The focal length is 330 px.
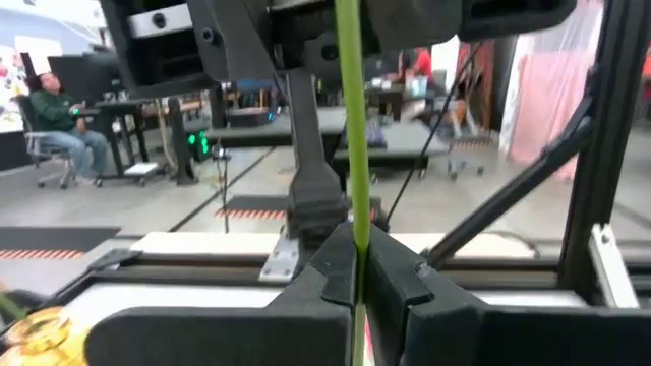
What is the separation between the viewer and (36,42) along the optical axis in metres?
4.506

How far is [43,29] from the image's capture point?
451.2cm

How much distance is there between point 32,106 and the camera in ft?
11.188

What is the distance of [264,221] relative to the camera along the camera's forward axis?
2.861 meters

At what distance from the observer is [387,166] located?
1.066 meters

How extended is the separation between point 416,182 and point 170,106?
2950 mm

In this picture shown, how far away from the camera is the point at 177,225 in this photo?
9.534 feet

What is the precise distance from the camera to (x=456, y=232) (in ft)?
1.453

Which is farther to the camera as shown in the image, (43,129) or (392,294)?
(43,129)

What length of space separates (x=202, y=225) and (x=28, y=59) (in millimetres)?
4076

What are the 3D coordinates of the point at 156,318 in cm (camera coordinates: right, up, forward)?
(-1.8, -1.4, 3.4)

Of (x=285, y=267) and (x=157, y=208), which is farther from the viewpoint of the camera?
(x=157, y=208)

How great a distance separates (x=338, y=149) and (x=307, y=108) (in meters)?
0.621

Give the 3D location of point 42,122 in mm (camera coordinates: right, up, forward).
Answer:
(-3066, 683, 3493)

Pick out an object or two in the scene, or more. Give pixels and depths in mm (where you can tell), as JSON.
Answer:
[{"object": "slender smooth green stem", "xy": [350, 121]}, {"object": "desk", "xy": [119, 104], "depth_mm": 3855}]

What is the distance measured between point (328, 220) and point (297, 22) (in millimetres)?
332

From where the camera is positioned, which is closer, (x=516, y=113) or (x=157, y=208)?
(x=157, y=208)

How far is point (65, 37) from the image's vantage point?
15.168 feet
